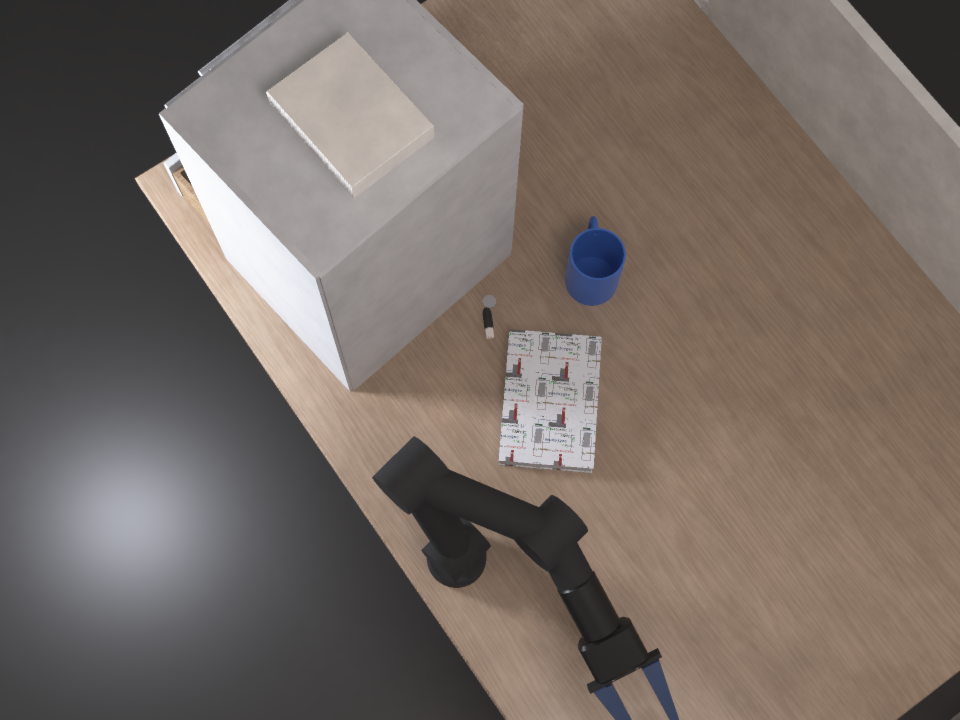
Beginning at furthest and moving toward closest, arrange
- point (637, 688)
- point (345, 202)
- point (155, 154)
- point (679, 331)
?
point (155, 154) > point (679, 331) > point (637, 688) > point (345, 202)

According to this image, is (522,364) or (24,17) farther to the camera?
(24,17)

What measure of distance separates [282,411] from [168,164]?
0.747 metres

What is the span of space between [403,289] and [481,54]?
1.815ft

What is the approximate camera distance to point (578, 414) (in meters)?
2.025

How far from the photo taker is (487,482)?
6.641 feet

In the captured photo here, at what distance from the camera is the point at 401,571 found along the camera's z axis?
2584 millimetres

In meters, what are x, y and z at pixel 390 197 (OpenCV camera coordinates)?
(-0.106, -0.193, 1.630)

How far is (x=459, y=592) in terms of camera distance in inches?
77.83

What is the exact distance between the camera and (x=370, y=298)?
5.872ft

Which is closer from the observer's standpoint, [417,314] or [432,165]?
[432,165]

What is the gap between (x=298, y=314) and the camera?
1.921 m

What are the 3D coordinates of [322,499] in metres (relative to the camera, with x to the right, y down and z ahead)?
(-0.301, 0.266, 2.623)

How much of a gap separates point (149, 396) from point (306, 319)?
89.5 centimetres

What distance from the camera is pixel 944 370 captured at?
208.0 cm

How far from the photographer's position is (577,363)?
2048mm

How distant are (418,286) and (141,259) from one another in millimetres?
1050
